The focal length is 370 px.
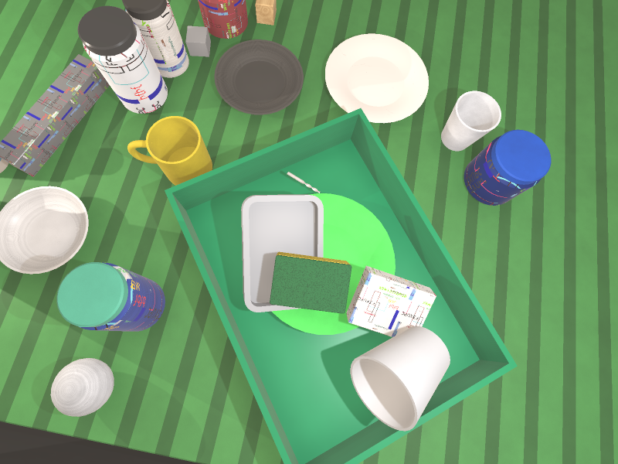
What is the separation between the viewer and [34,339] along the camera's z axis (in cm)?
50.0

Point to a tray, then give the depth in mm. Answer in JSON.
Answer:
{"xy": [274, 236], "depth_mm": 494}

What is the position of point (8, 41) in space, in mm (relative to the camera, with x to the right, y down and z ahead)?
(-503, -319, 622)

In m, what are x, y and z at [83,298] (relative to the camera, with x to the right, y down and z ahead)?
(-0.234, 0.069, 0.385)

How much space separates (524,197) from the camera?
0.60m

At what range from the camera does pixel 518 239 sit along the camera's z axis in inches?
22.93

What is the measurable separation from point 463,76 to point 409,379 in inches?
21.17

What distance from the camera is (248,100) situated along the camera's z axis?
613 mm

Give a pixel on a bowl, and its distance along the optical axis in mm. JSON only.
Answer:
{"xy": [42, 230], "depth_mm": 536}

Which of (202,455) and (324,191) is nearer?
(202,455)

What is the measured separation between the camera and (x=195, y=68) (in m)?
0.63

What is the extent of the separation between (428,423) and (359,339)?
0.467 ft

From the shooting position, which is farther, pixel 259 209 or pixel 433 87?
pixel 433 87

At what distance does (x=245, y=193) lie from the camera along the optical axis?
22.50 inches

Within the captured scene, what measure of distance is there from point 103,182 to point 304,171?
0.31 m

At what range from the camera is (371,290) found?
1.548 feet

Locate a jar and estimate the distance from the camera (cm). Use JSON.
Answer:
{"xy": [110, 298], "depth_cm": 38.7}

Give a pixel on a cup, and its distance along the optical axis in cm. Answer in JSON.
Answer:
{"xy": [410, 366], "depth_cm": 39.4}

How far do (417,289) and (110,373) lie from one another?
401mm

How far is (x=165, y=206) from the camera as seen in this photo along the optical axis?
1.841 ft

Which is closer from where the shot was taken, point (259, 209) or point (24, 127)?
point (259, 209)
